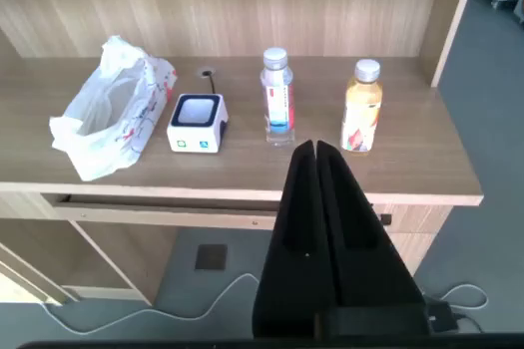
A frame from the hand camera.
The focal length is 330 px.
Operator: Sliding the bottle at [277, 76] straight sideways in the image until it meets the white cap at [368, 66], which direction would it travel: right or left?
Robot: right
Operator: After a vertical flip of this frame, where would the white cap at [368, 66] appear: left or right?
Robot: right
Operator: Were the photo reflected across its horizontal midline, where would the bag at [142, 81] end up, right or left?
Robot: left
